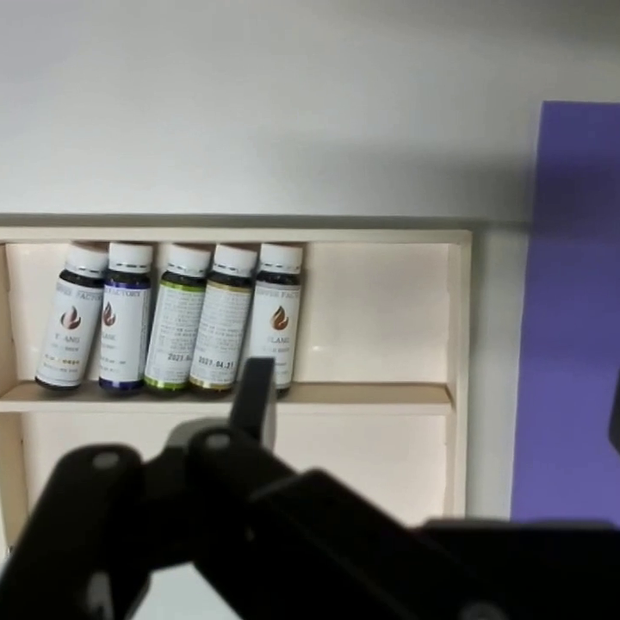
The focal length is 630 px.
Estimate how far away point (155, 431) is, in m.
0.362
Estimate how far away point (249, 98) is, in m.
0.332
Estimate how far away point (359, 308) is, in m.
0.349
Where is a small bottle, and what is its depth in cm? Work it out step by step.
Position in the image: (79, 287)
Opposite edges: (57, 389), (90, 247)
Span in the image = sqrt((90 - 57)**2 + (389 - 247)**2) = 146 px
Physical span ~ 7.9 cm
Distance = focal length * physical span / span in the image = 630 * 7.9 / 146 = 34.1 cm
